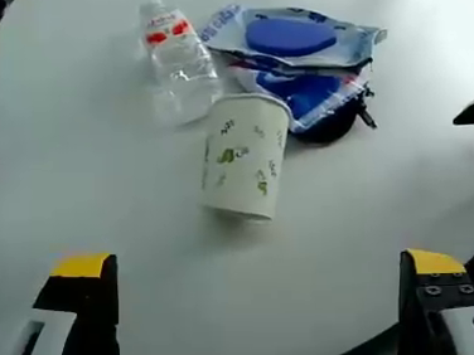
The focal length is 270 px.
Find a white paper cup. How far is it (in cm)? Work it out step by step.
Position in the image: (246, 139)
Edges: (234, 212), (252, 94)
Apparent size = √((252 - 234)² + (212 - 94)²) = 119 px
Actual size ≈ 8.3 cm
Depth = focal length · actual size / apparent size = 270 · 8.3 / 119 = 18.8 cm
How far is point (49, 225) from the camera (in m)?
0.178
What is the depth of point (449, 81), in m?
0.368
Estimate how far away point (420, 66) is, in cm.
36.9
